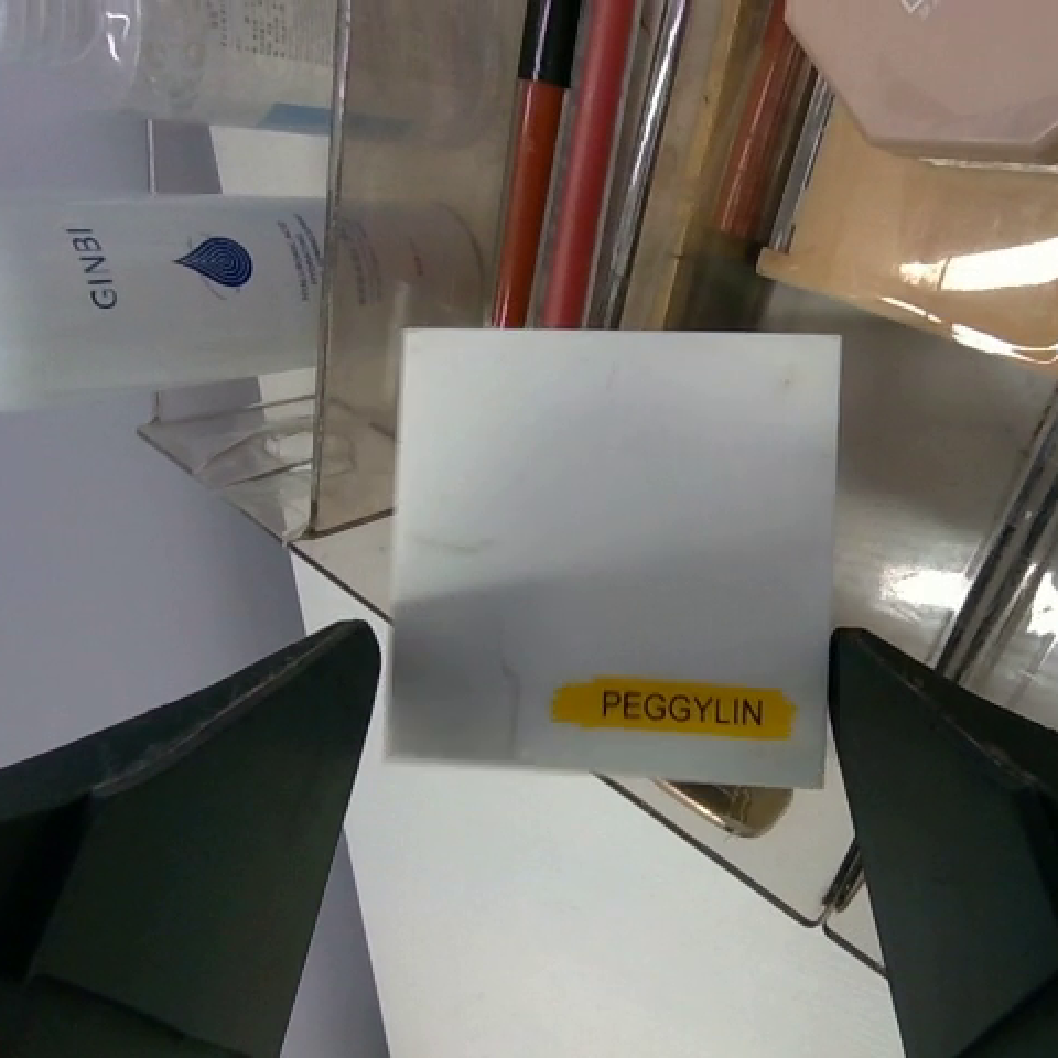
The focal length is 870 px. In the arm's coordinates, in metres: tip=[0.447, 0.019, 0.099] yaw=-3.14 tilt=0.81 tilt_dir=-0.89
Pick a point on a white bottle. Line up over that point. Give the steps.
White bottle: pixel (65, 298)
Going straight down, the gripper lands at: (601, 640)
Error right in the picture ≈ -0.108 m
Error up in the picture ≈ 0.057 m
Picture right, in the arm's axes = (cos(yaw), sin(yaw)) = (cos(-3.14), sin(-3.14)) = (-1.000, -0.002)
Picture up, in the arm's axes = (-sin(yaw), cos(yaw)) = (0.002, -1.000)
Move = error right × picture right + error up × picture up = -0.108 × (-1.000, -0.002) + 0.057 × (0.002, -1.000) = (0.108, -0.057) m
Goal = tip + move = (0.447, 0.019) + (0.108, -0.057) = (0.555, -0.038) m
Distance to move = √(0.108² + (-0.057)²) = 0.122 m
Lined up to begin with (within 0.02 m)? 0.122 ≥ 0.02, so no
